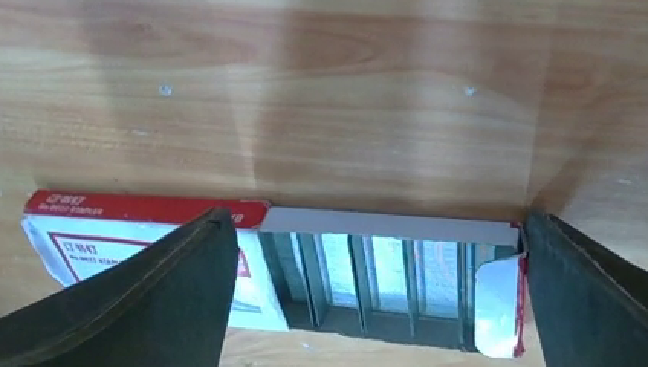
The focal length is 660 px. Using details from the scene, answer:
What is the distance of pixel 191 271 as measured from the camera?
0.114 meters

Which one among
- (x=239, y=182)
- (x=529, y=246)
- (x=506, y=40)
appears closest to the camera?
(x=506, y=40)

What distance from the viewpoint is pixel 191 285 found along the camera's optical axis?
0.371 feet

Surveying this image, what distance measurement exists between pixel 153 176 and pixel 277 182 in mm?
34

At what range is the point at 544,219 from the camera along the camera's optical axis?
130 millimetres

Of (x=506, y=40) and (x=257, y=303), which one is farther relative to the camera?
(x=257, y=303)

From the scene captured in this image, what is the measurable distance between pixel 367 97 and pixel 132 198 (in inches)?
3.00

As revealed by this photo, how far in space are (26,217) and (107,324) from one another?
4.46 inches

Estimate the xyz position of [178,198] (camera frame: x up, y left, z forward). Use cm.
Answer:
(-0.4, 3.7, 17.5)

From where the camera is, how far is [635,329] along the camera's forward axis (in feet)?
0.263

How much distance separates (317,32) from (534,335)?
0.100 metres

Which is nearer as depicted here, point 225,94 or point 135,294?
point 135,294

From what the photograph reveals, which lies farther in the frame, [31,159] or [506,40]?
[31,159]

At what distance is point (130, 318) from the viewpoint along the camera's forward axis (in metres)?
0.090

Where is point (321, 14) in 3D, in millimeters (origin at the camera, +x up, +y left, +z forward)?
(33, 0, 127)

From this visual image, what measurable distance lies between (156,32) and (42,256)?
0.283 feet

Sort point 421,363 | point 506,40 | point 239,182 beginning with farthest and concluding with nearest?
point 421,363 > point 239,182 > point 506,40

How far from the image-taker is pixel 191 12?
0.136 m

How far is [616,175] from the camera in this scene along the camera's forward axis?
0.429 ft

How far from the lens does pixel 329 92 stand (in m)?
0.139

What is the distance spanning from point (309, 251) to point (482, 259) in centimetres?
4.3

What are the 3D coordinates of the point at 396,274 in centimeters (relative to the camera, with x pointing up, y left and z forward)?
(-2.2, -1.8, 16.2)

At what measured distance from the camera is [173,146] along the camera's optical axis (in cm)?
16.3
